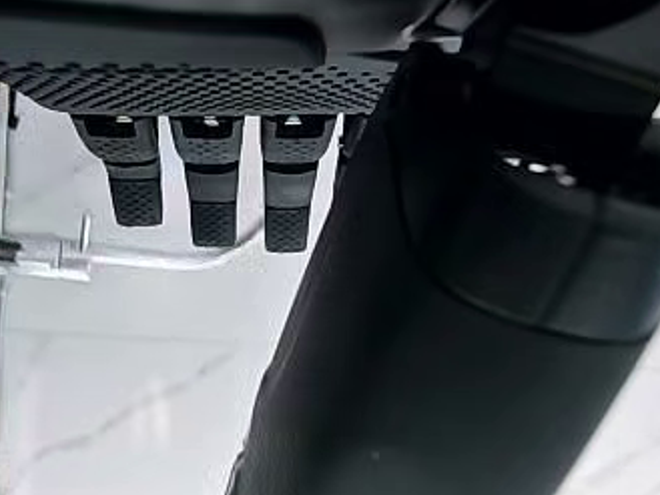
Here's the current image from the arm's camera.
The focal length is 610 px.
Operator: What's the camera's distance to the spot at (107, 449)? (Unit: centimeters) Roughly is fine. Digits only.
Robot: 78
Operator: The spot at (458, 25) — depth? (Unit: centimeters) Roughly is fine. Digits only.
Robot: 6
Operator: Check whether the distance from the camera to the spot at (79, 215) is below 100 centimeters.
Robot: Yes.
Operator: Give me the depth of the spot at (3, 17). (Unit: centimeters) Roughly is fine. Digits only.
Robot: 6
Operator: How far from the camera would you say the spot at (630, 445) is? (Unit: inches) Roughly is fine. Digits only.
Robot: 39
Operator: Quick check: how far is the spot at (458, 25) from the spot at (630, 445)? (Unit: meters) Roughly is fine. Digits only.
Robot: 1.07
